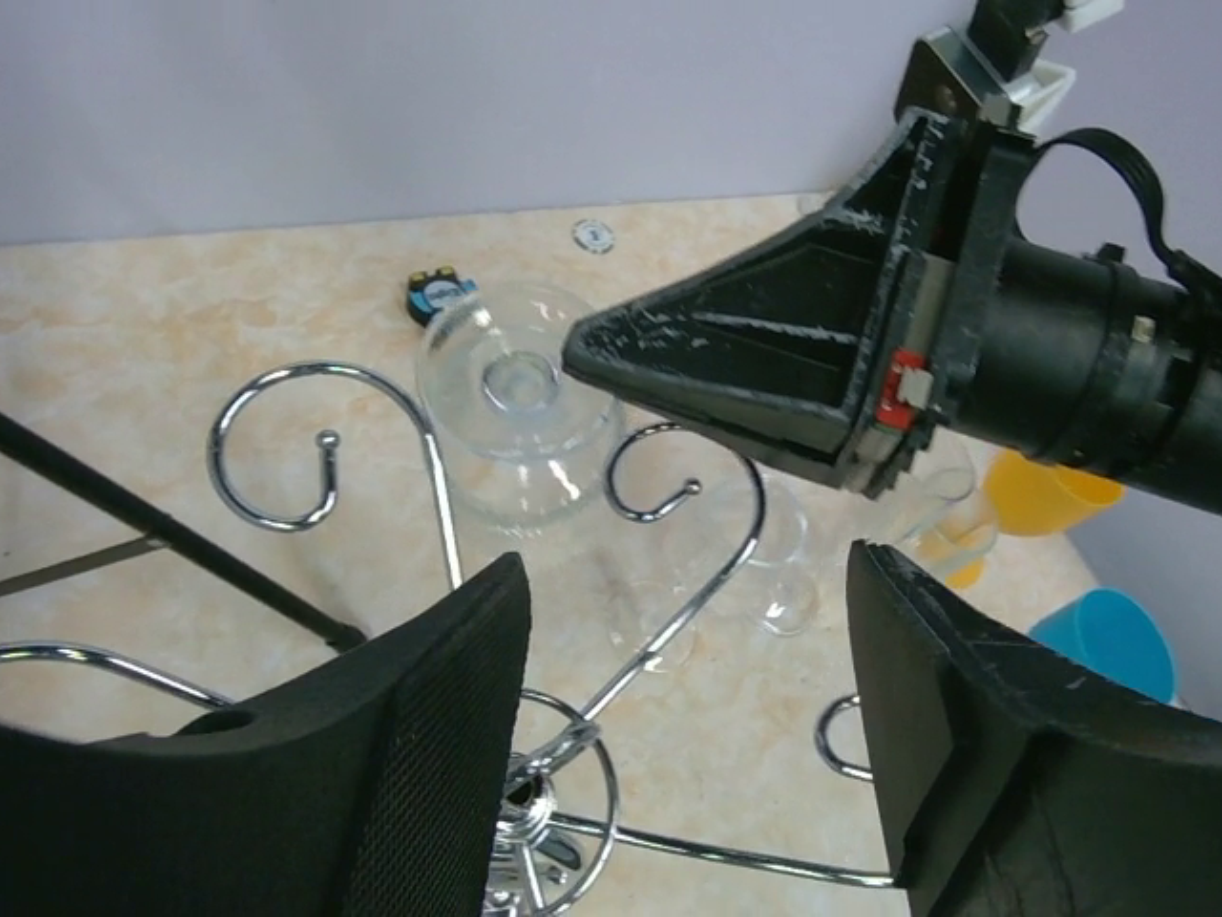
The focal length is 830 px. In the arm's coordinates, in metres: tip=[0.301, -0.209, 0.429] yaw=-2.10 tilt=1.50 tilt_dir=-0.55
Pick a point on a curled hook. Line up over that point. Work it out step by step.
Curled hook: at (665, 635)
Spot straight below the gripper: (427, 894)
Offset right in the picture ≈ 0.128 m
Offset up in the picture ≈ 0.168 m
Picture right, in the arm's axes = (cos(yaw), sin(yaw)) = (cos(-2.10), sin(-2.10)) = (-0.505, -0.863)
Picture up, in the arm's axes = (-sin(yaw), cos(yaw)) = (0.863, -0.505)
Move = offset right × picture right + offset up × picture up = 0.128 × (-0.505, -0.863) + 0.168 × (0.863, -0.505) = (0.080, -0.195) m
Target = tip + move = (0.301, -0.209) + (0.080, -0.195) = (0.381, -0.404) m
Distance to move = √(0.080² + (-0.195)²) = 0.211 m
Lined up to begin with (within 0.02 m)? 0.211 ≥ 0.02, so no
